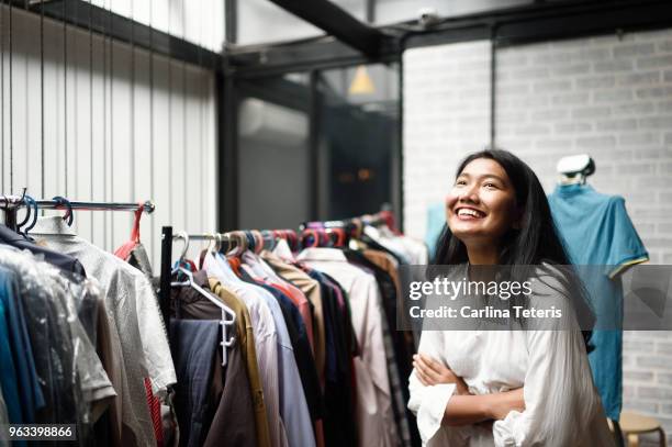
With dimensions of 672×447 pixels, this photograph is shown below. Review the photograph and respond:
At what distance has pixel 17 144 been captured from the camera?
8.38 feet

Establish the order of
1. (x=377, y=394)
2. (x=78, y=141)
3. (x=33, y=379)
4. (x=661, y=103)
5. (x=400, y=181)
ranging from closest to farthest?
(x=33, y=379) → (x=377, y=394) → (x=78, y=141) → (x=661, y=103) → (x=400, y=181)

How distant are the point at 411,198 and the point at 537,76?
1.04 m

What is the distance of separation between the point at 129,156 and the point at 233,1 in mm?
1714

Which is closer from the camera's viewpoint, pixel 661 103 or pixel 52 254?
pixel 52 254

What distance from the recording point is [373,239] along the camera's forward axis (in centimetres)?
303

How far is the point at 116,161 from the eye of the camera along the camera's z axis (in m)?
3.20

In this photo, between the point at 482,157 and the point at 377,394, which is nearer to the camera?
the point at 482,157

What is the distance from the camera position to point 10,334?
47.9 inches

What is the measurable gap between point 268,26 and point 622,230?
2934 millimetres

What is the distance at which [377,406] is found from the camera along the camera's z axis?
7.57ft

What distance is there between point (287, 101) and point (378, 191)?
932 mm

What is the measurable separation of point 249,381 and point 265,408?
0.32ft

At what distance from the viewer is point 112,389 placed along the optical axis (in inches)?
51.2

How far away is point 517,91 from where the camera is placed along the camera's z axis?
3740 millimetres

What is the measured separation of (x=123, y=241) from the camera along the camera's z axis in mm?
3408

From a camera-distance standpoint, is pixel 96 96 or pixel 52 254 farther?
pixel 96 96

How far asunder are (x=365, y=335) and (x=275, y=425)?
58cm

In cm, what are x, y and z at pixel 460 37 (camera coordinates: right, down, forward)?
(76, -113, 387)

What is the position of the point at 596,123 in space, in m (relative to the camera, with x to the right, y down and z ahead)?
(1.46, -0.56, 3.54)

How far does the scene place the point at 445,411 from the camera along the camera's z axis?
5.18ft

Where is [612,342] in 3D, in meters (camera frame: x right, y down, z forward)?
(1.12, 0.48, 2.56)

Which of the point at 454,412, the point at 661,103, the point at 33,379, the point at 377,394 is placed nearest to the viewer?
the point at 33,379
